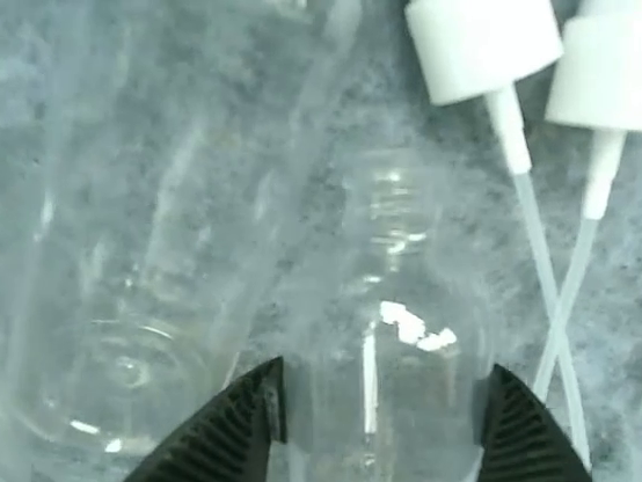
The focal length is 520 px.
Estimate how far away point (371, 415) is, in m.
0.125
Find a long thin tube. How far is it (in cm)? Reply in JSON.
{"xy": [523, 182], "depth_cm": 11.0}
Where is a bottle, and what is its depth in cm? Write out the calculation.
Pixel: (389, 367)
Edges: (296, 352), (490, 352)
Span in pixels = 490 − 296 = 194 px
True span ≈ 4.6 cm
Depth = focal length × true span ÷ span in pixels = 520 × 4.6 ÷ 194 = 12.3 cm
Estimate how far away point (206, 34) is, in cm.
10.0
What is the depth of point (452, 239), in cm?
11.6
